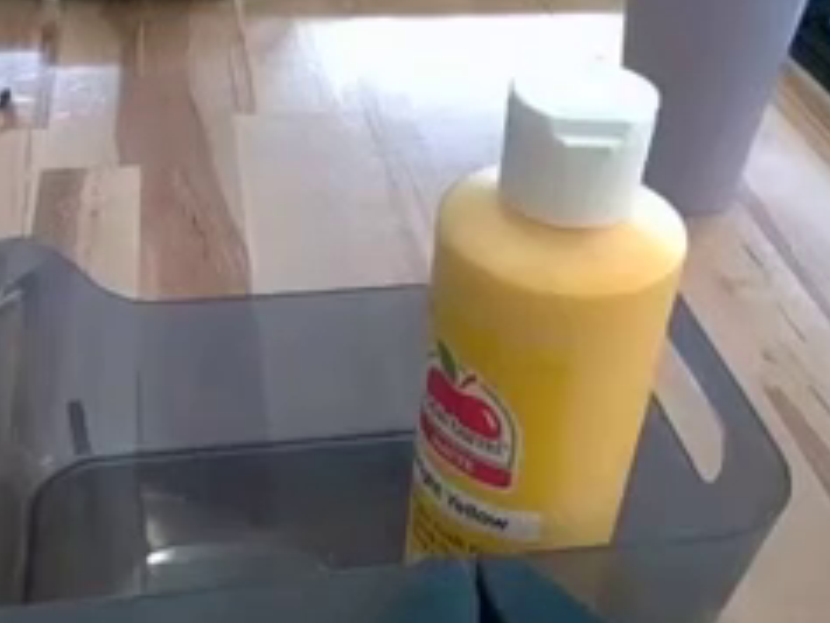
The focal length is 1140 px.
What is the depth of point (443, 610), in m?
0.089
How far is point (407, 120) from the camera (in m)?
0.562
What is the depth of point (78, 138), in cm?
53.4
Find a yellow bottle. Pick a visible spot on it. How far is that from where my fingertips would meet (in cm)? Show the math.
Where the fingertips would meet: at (492, 596), depth ~ 10.9 cm
Yellow bottle: at (555, 236), depth ~ 21.2 cm
Ahead = object depth - fingertip depth = 21.2 - 10.9 = 10.3 cm
Right of the fingertips ~ 2.2 cm
Down from the fingertips ~ -5.0 cm
Total distance = sqrt(ahead**2 + right**2 + down**2) = sqrt(10.3**2 + 2.2**2 + (-5.0)**2) = 11.7 cm
